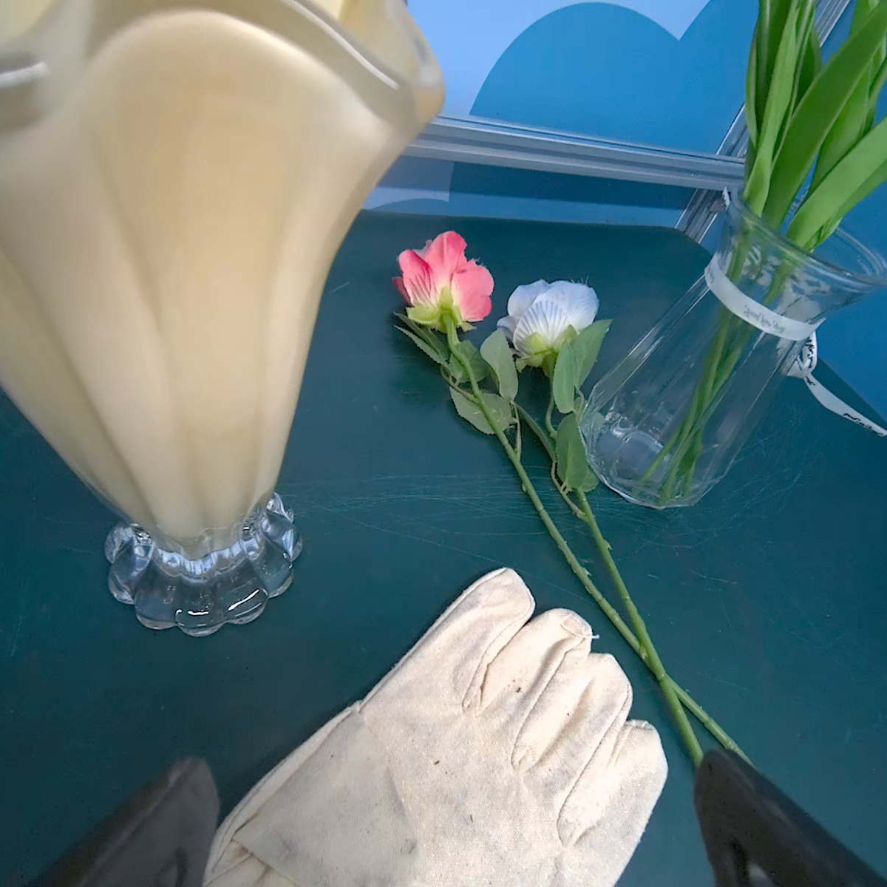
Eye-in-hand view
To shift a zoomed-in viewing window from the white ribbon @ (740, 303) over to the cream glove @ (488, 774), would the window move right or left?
Left.

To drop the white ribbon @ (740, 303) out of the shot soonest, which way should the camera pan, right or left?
Left.

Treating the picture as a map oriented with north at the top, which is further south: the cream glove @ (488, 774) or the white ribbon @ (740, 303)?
The cream glove.

